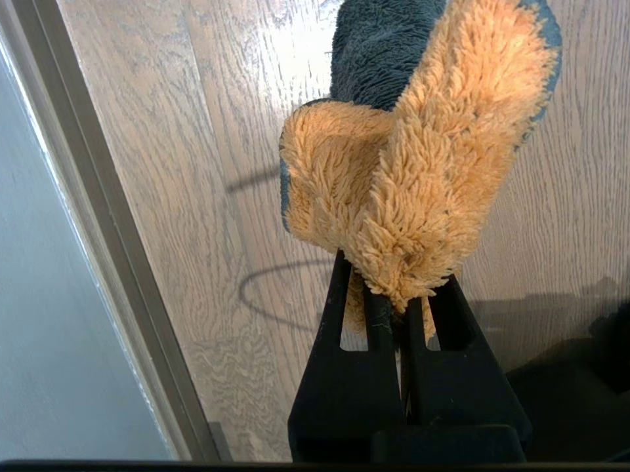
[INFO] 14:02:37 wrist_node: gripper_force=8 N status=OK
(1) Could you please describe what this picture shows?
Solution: A black gripper holds a fluffy cloth with orange and dark grey sides above a wood-grain surface, with a pale panel and its frame along the left side.
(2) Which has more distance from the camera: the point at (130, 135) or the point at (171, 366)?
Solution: Depth comparison of the point at (171, 366) and the point at (130, 135): the farther is the point at (171, 366).
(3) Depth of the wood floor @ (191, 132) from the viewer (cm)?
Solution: The camera is separated from the wood floor @ (191, 132) by 49.0 centimetres.
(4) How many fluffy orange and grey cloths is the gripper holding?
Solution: The gripper is holding one cloth.
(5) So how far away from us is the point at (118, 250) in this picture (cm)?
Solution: In this image, the depth of the point at (118, 250) is roughly 50.9 centimetres.
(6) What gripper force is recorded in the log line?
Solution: The recorded gripper force is 8 N.
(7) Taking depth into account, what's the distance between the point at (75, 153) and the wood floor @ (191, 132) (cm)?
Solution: The wood floor @ (191, 132) lies at a distance from the point at (75, 153) of about 11.5 centimetres.
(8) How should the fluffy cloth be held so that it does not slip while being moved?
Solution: It should be gripped firmly at a bunched section, as the material is soft and flexible.
